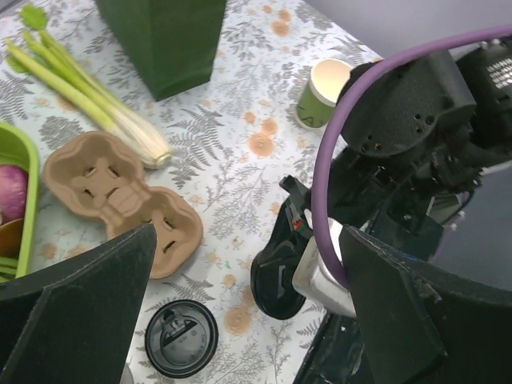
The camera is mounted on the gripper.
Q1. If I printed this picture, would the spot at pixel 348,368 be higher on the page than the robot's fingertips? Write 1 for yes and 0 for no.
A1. 0

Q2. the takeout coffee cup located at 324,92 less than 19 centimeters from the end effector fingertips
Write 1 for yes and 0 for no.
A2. 0

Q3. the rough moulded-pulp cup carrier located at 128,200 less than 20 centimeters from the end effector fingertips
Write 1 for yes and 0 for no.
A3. 0

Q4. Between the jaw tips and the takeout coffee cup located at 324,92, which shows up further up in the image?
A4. the takeout coffee cup located at 324,92

